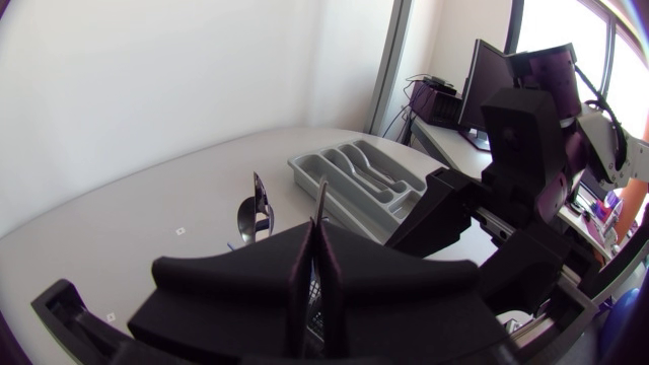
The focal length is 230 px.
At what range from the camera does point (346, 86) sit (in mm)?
1033

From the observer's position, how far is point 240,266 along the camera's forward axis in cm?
4.7

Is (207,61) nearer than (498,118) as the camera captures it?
No

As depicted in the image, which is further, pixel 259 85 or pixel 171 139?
pixel 259 85

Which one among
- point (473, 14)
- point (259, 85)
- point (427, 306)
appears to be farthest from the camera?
point (473, 14)

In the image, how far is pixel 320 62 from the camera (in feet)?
2.76

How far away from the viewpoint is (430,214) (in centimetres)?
12.8

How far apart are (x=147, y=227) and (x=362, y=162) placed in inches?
22.43

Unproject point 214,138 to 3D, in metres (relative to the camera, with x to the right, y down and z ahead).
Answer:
(-0.315, -0.085, 0.671)

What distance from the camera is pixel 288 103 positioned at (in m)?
0.83

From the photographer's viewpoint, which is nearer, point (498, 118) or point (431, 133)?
point (498, 118)

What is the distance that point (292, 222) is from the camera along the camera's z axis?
0.46 meters

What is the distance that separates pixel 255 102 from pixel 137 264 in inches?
23.12

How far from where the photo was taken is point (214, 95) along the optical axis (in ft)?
1.98

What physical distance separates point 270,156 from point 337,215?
0.29m

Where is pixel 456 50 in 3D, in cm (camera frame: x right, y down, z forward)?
(122.2, -99.3, 152.2)

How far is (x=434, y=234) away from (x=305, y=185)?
1.344 ft

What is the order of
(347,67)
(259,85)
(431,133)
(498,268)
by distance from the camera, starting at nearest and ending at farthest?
1. (498,268)
2. (259,85)
3. (347,67)
4. (431,133)

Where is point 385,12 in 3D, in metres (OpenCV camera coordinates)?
(0.367, -0.791, 0.959)

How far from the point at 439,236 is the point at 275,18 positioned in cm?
72.1

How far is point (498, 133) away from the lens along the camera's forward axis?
101 mm

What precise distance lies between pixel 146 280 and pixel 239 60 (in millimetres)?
605

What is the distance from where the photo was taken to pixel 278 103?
798 millimetres
